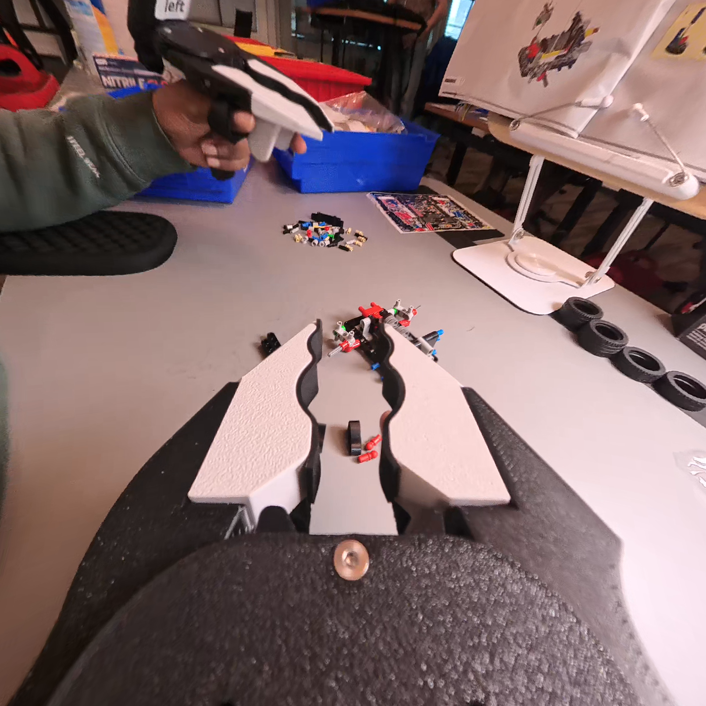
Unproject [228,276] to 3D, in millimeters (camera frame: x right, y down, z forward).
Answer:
(-149, -92, 354)

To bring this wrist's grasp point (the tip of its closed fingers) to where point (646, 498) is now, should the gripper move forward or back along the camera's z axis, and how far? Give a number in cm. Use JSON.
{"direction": "forward", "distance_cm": 7.5}

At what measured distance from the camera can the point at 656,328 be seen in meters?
0.39

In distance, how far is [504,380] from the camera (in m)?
0.29

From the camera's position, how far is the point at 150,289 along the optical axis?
32.1 cm

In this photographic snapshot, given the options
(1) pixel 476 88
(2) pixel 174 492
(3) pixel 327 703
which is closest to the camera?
(3) pixel 327 703

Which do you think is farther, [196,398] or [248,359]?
[248,359]

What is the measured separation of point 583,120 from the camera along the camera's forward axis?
1.059 feet

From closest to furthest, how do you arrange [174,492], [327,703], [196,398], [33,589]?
[327,703] → [174,492] → [33,589] → [196,398]

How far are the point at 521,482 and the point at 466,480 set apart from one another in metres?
0.01

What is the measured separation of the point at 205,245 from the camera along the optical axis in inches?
15.54

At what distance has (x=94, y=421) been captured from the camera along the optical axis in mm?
215

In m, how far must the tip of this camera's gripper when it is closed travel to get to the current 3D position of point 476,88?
0.46

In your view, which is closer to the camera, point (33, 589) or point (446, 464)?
point (446, 464)

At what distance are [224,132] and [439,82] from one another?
4292mm

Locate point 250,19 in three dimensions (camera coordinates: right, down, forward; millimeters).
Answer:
(-1174, -3822, 3396)

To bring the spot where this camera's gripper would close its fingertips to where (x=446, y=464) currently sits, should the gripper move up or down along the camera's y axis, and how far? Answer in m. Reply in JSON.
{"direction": "down", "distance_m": 0.041}

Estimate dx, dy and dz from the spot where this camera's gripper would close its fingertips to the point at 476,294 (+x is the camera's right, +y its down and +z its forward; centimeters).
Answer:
(16.6, -6.4, 24.4)

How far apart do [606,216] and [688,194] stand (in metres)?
2.75

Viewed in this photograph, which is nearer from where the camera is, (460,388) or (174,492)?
(174,492)

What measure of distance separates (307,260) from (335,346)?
163mm

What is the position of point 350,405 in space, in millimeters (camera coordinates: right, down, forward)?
(-2, 45, 252)

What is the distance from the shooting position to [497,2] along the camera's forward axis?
378mm

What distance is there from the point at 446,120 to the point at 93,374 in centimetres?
253.8

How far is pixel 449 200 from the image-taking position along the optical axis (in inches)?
25.14

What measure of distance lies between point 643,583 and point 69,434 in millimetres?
393

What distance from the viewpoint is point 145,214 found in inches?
15.32
